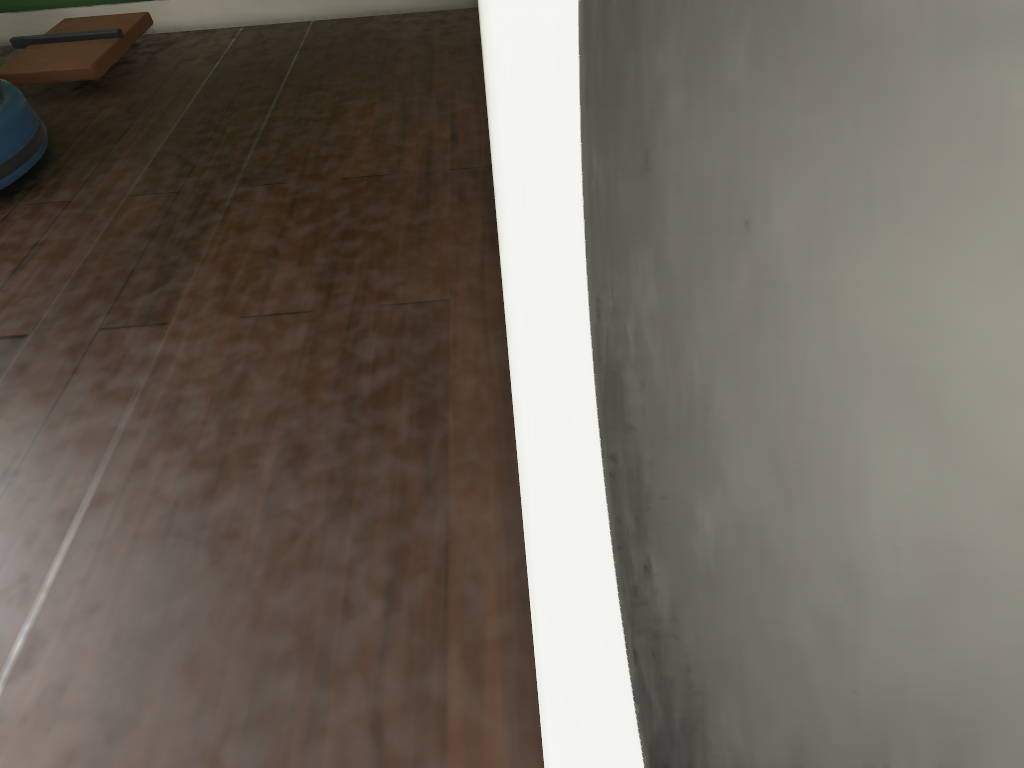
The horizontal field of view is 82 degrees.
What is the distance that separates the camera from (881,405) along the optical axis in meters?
0.148

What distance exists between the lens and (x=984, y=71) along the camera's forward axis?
10.9 cm

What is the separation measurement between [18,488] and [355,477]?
19.64 inches

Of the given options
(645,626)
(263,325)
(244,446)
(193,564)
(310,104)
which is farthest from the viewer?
(310,104)

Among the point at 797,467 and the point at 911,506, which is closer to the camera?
the point at 911,506

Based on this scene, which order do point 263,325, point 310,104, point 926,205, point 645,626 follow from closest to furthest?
point 926,205 → point 645,626 → point 263,325 → point 310,104

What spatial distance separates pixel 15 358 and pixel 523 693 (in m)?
1.056

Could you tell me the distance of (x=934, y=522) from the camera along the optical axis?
13.3cm

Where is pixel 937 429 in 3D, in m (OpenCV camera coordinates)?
(0.093, 0.010, 0.129)

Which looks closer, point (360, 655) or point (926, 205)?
point (926, 205)

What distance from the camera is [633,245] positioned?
404 millimetres

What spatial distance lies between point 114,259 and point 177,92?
2.881ft

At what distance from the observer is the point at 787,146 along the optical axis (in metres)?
0.184

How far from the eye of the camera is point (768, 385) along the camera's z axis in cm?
21.2

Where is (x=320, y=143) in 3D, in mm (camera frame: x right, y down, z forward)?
(-500, -627, 1536)

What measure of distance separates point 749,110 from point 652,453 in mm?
239

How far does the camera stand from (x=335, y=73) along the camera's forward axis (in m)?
1.845

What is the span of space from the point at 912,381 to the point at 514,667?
2.048ft

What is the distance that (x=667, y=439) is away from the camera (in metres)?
0.357

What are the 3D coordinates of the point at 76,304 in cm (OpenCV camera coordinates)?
(-84.5, -15.4, 114.2)

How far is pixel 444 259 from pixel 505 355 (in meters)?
0.300

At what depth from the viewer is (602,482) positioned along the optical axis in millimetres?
20

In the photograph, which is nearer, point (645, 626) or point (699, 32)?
point (699, 32)
